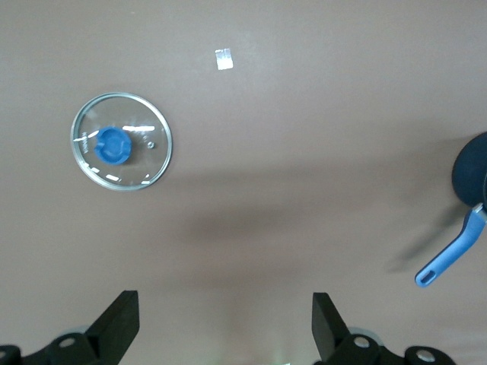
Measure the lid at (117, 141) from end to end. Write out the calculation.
Actual size ≈ 17.6 cm
Opposite edges: (71, 141), (171, 141)
Size in pixels = 171 - 71 = 100 px
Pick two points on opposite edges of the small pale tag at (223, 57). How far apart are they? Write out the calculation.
Actual size ≈ 3.4 cm
Opposite edges: (222, 48), (225, 69)
Size in pixels = √((225 - 222)² + (69 - 48)²) = 21 px
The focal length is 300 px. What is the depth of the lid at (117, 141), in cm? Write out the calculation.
Depth = focal length · actual size / size in pixels = 300 · 17.6 / 100 = 52.8 cm
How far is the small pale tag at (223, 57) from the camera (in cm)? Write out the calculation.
Depth = focal length · actual size / size in pixels = 300 · 3.4 / 21 = 48.6 cm
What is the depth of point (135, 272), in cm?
59.3
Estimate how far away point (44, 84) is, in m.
0.49
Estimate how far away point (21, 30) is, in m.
0.47
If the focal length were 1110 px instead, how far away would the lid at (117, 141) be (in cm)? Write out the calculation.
Depth = focal length · actual size / size in pixels = 1110 · 17.6 / 100 = 195.4 cm
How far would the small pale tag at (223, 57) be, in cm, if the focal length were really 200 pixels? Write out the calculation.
Depth = focal length · actual size / size in pixels = 200 · 3.4 / 21 = 32.4 cm
